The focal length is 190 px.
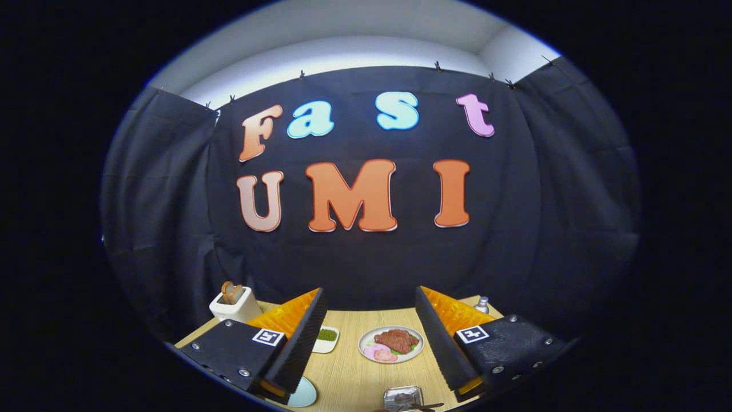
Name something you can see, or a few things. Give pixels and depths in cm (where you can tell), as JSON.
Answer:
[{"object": "light wooden table", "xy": [354, 377]}, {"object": "toaster", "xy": [234, 305], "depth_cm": 40.6}, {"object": "round plate", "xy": [391, 344], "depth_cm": 43.7}, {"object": "small white dish", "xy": [326, 339], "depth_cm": 47.7}]

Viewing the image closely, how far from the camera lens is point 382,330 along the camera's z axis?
52.5 cm

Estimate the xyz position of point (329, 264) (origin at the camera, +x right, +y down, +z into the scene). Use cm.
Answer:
(-18.4, 25.8, 78.2)

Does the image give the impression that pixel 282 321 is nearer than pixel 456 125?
Yes

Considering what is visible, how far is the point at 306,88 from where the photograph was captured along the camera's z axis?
718 mm

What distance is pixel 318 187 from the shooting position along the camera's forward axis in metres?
0.753

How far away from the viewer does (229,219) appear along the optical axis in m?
0.822

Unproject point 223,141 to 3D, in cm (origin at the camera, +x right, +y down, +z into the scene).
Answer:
(-88.7, -49.5, 78.0)

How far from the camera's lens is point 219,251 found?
2.605 ft

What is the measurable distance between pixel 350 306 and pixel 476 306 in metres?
0.583

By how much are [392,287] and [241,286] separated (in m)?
0.625

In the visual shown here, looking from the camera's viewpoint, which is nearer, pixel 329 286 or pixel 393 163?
pixel 393 163

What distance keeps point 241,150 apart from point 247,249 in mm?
607

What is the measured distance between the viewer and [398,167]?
0.720 m

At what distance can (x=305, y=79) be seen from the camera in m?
0.713

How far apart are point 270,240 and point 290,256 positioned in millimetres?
132

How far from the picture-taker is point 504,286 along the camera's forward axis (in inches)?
28.49
